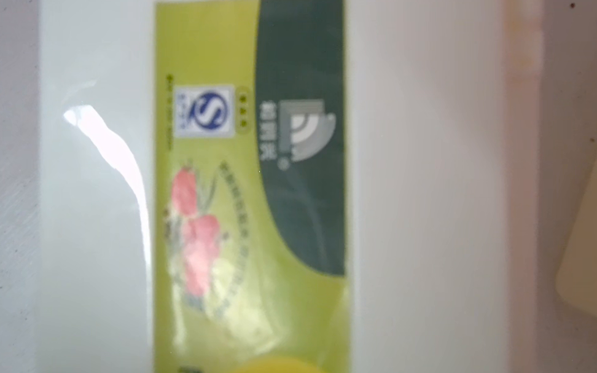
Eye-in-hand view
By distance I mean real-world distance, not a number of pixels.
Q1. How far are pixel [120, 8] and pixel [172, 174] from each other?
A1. roughly 1.0 inches

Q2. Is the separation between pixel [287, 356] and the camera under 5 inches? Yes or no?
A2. yes

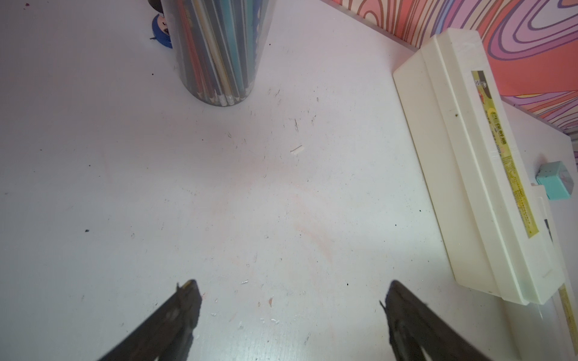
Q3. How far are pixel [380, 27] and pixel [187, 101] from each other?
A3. roughly 14.6 inches

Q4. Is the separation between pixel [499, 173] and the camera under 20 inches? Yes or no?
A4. yes

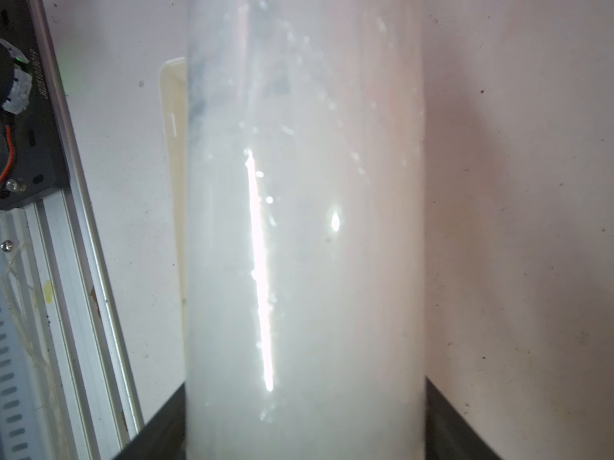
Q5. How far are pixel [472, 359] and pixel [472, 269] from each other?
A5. roughly 2.2 inches

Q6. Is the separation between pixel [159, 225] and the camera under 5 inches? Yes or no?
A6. no

